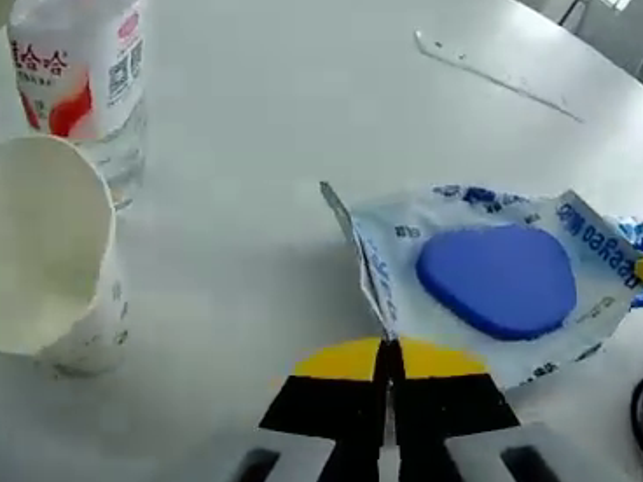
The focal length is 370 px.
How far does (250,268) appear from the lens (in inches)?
7.24

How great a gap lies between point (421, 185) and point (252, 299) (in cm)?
14.2

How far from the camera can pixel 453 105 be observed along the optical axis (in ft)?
1.049

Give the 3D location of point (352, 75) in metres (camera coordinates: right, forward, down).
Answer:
(0.023, 0.295, -0.141)

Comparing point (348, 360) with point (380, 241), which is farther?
point (380, 241)

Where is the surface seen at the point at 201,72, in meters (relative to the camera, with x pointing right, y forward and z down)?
(-0.094, 0.246, -0.120)

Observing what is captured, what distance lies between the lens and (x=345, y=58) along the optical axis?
0.308m

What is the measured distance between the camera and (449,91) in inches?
13.07

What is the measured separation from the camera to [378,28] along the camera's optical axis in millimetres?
363

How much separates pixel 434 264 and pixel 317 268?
6.0cm

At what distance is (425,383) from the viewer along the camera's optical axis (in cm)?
8.7

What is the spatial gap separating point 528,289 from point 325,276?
111 millimetres

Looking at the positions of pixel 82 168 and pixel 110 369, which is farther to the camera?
pixel 110 369

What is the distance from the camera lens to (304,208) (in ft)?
0.695

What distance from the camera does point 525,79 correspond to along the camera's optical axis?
0.422 meters

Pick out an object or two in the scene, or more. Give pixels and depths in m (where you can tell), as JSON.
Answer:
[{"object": "water bottle", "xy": [82, 58]}, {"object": "white table", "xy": [292, 23], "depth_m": 0.317}, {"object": "clear plastic packet", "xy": [493, 280]}, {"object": "paper cup", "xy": [27, 268]}]

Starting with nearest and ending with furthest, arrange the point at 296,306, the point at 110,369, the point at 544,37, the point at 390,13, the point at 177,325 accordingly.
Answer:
the point at 110,369 → the point at 177,325 → the point at 296,306 → the point at 390,13 → the point at 544,37

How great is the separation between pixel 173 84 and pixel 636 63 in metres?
1.773
